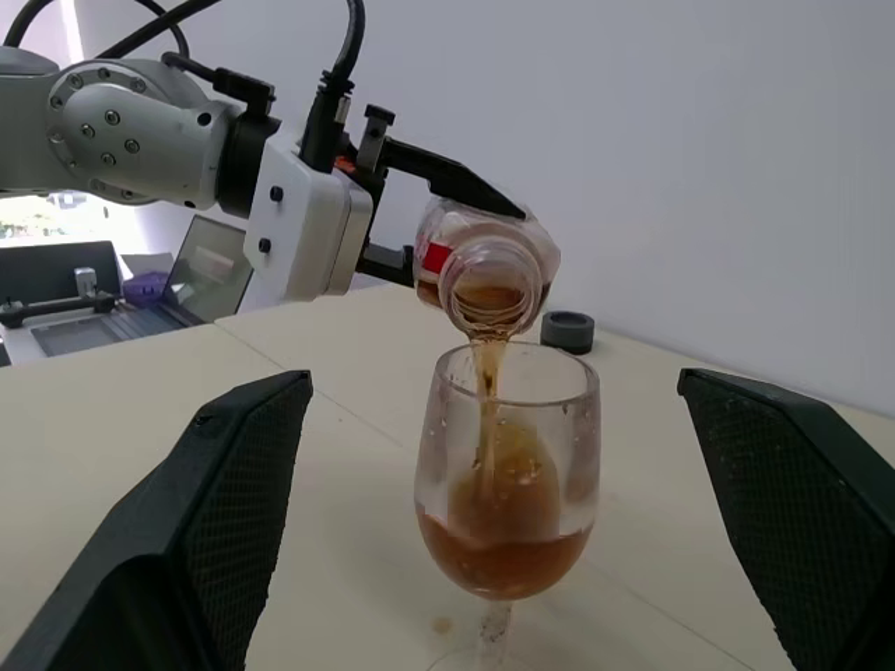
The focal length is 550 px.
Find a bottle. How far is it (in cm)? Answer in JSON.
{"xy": [485, 266], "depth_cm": 20.9}
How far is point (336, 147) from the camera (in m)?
0.189
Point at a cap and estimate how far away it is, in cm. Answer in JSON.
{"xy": [567, 332], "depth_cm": 63.4}
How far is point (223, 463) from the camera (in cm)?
6.7
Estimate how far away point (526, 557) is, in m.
0.193
